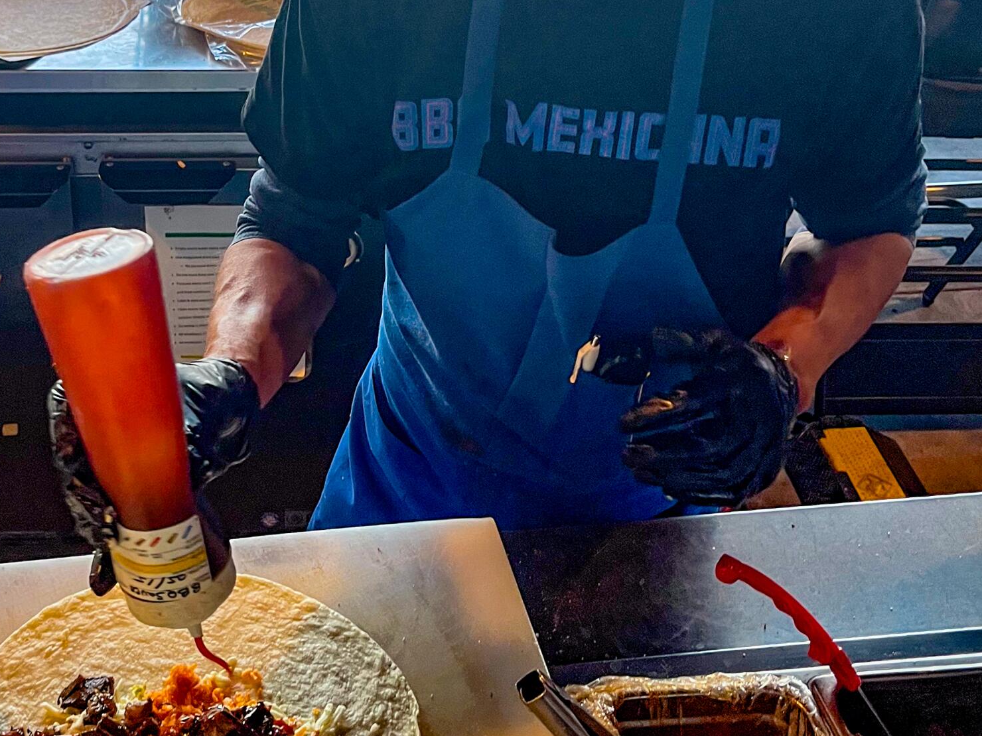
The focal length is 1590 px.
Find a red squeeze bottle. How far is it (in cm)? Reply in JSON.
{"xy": [131, 419], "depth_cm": 77.1}
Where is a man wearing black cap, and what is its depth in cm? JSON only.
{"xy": [586, 61], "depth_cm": 115.2}
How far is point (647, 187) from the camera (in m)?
1.169
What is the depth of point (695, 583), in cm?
104.0
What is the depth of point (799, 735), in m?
0.913
